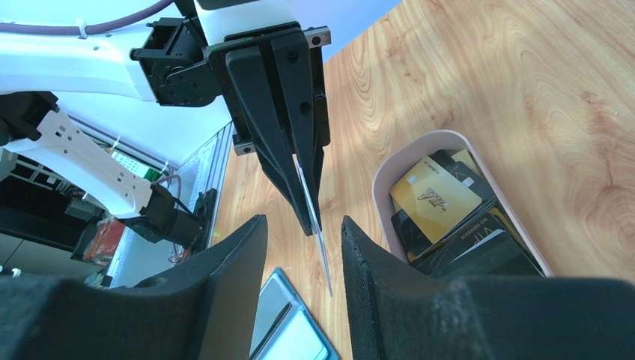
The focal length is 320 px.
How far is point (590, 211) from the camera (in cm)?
23.0
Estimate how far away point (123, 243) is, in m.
0.995
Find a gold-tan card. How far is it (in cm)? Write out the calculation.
Pixel: (435, 199)
Edges: (410, 218), (455, 178)
Apparent span = √((455 − 410)² + (218 − 178)²) = 60 px
True span ≈ 5.4 cm
Distance = focal length × true span / apparent span = 320 × 5.4 / 60 = 28.8 cm
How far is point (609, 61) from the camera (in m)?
0.266
